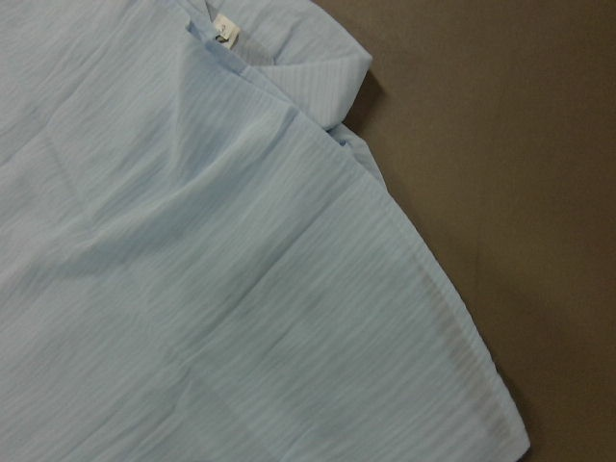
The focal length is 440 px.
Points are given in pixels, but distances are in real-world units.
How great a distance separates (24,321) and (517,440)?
1.054ft

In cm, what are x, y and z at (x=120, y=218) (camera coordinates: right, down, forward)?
(-12.7, -0.7, 30.0)

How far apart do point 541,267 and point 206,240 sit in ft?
0.614

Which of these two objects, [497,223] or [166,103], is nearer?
[497,223]

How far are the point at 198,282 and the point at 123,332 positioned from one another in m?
0.063

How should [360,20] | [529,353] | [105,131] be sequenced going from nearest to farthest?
[529,353], [360,20], [105,131]

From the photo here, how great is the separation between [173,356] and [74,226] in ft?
0.401

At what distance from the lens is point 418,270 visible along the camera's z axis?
233 mm

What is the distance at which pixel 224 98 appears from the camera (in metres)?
0.289

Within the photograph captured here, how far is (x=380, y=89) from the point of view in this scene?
258 millimetres

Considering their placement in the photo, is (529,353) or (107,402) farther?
(107,402)

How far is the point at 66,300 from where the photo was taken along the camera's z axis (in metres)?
0.307

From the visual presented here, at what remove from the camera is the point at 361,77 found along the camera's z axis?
26.2cm

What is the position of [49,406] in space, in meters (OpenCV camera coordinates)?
(-0.175, 0.119, 0.298)

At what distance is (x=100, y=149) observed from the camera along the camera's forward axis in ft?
1.041

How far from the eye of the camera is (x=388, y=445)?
0.731ft

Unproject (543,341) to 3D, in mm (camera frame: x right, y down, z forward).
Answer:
(111, 53, 210)

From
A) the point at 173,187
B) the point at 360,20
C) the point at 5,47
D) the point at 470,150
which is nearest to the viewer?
the point at 470,150

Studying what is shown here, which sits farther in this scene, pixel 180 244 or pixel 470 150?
pixel 180 244

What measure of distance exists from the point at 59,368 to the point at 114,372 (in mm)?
46

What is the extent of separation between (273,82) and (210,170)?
69 millimetres

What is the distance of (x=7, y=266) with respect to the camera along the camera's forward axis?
0.327 m

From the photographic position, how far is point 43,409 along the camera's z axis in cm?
30.0
